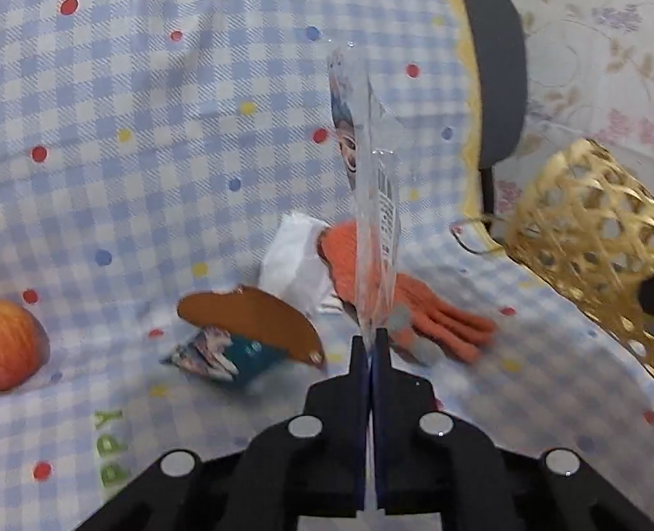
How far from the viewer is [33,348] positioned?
10.25 inches

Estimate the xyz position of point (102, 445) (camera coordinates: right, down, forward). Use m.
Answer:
(-0.146, 0.115, 0.211)

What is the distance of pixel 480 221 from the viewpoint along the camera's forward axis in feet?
1.597

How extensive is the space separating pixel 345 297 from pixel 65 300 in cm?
25.0

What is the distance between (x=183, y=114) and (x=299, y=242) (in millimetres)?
162

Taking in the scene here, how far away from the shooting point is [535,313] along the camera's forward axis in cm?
34.2

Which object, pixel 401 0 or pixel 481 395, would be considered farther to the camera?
pixel 401 0

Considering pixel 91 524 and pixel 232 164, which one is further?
pixel 232 164

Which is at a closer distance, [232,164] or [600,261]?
[600,261]

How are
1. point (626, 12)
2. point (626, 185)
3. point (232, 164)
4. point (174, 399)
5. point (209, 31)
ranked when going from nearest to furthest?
point (626, 185), point (174, 399), point (209, 31), point (232, 164), point (626, 12)

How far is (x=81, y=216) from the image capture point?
27.3 cm

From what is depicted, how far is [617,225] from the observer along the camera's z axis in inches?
6.26

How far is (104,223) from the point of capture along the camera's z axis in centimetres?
28.6

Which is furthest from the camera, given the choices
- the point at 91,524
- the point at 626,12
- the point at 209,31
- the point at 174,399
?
the point at 626,12

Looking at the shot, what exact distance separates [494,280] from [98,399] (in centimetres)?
38.2

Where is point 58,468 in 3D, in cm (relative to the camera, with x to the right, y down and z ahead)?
(-17.4, 12.9, 19.0)

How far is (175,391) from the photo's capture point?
0.251 m

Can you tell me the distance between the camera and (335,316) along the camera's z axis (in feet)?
1.087

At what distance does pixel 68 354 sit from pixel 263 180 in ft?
0.783

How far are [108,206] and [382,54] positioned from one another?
29.4 cm

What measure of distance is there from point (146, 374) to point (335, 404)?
0.228 meters

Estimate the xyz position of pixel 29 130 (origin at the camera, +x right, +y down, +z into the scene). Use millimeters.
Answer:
(-226, -96, 229)

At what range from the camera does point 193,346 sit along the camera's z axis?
0.266 metres
